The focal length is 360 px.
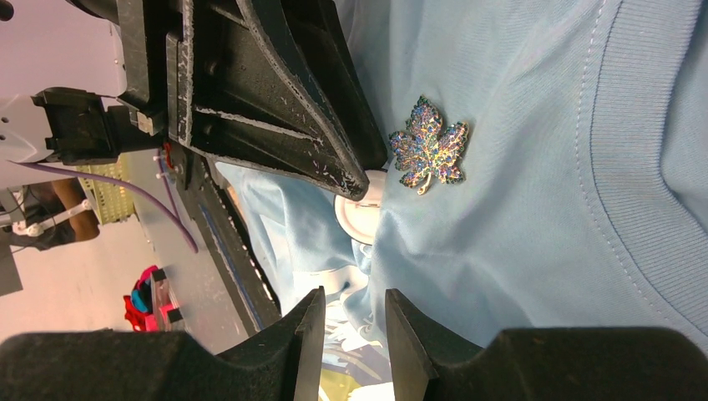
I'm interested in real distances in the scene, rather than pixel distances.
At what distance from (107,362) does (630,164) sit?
125 millimetres

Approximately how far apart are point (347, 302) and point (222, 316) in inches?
15.29

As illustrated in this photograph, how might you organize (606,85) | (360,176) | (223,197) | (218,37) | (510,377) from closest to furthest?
1. (510,377)
2. (606,85)
3. (218,37)
4. (360,176)
5. (223,197)

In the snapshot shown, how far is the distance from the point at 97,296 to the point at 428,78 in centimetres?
307.8

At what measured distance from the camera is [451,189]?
0.502 ft

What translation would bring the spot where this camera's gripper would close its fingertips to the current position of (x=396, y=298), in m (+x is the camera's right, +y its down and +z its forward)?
(0.015, -0.004, -0.022)

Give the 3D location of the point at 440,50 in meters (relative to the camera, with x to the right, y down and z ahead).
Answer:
(0.032, -0.063, 0.147)

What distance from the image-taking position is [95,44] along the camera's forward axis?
64.6 cm

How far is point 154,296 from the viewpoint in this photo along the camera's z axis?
899 millimetres

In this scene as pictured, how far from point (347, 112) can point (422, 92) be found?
0.113ft

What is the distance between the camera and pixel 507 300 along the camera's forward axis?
14.9 centimetres

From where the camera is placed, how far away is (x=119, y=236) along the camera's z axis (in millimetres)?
2801

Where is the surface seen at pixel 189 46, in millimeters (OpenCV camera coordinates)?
(-57, -53, 120)

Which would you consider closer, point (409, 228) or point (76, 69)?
point (409, 228)

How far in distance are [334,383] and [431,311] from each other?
0.13 m

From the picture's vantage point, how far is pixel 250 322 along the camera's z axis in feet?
1.38

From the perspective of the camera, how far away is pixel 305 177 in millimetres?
160

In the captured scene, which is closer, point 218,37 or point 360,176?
point 218,37

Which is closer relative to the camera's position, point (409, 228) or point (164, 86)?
point (164, 86)

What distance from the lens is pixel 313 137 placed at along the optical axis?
14.8 cm

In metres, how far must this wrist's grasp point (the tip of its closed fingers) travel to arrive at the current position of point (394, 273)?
0.03

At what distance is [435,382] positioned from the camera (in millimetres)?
69

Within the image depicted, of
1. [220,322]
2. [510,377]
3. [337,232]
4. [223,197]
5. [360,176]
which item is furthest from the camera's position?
[220,322]

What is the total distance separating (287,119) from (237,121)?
25 mm

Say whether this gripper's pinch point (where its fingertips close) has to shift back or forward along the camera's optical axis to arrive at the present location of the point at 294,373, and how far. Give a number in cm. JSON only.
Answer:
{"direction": "back", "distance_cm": 5.7}

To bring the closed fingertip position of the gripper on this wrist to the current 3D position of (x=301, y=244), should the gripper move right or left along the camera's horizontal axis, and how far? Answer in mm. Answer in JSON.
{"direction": "left", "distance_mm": 32}

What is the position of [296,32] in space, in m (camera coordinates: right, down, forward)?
(-0.027, -0.072, 0.150)
